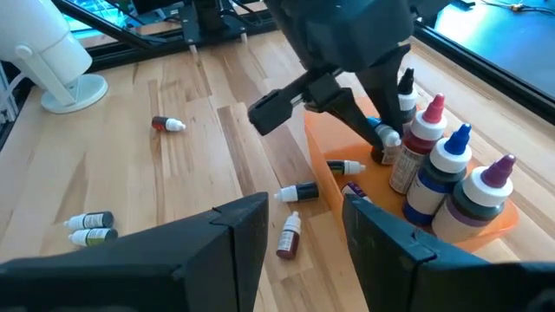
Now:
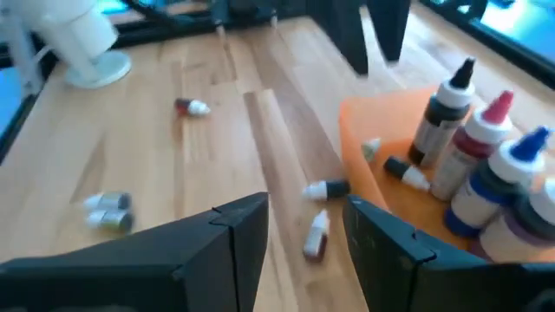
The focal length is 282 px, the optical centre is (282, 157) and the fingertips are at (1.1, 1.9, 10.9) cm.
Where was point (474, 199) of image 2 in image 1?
[423, 190]
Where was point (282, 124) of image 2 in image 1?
[255, 135]
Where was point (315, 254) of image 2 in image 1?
[288, 252]
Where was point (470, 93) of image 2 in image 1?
[414, 97]
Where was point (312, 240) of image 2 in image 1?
[285, 239]
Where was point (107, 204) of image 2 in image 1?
[90, 223]
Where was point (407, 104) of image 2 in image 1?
[365, 110]
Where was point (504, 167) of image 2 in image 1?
[441, 161]
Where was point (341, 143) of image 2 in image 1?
[309, 149]
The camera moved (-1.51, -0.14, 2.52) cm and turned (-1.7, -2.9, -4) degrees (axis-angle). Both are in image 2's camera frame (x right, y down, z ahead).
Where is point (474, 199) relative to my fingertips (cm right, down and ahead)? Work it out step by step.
Match in image 1: (423, 190)
Lens distortion: small
With the camera's turn undone = (423, 190) rotated by (1.7, 2.9, 4) degrees = (438, 193)
Shift in x = 438 - 474 = -36 px
Pixels from centre = 438 - 282 = 156 px
Depth = (focal length * move right - pixels from centre * move ahead) / shift = (282 * (-1.51) - 156 * 2.52) / (-36) = (-425.82 - 393.12) / (-36) = -818.94 / (-36) = 22.7 cm
Right of the camera: about 15.6 cm
Down from the camera: about 3.5 cm
From the fingertips = (right, down, depth) - fingertips = (15.6, 3.5, 22.7) - (1.1, 1.9, 10.9) = (14.5, 1.6, 11.8) cm
Between the fingers? no
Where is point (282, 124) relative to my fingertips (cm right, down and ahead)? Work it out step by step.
Match in image 1: (255, 135)
Lens distortion: small
With the camera's turn undone = (255, 135) rotated by (1.7, 2.9, 4) degrees = (271, 125)
Shift in x = 271 - 282 = -11 px
Pixels from centre = 271 - 282 = -11 px
Depth = (focal length * move right - pixels from centre * move ahead) / shift = (282 * (-1.51) - (-11) * 2.52) / (-11) = (-425.82 - (-27.72)) / (-11) = -398.1 / (-11) = 36.2 cm
Right of the camera = (x - centre x) * depth / focal length = (282 - 282) * 36.2 / 282 = 0.0 cm
Down from the camera = (y - centre y) * depth / focal length = (124 - 157) * 36.2 / 282 = -4.2 cm
From the fingertips = (right, down, depth) - fingertips = (0.0, -4.2, 36.2) - (1.1, 1.9, 10.9) = (-1.1, -6.1, 25.3) cm
Between the fingers? no
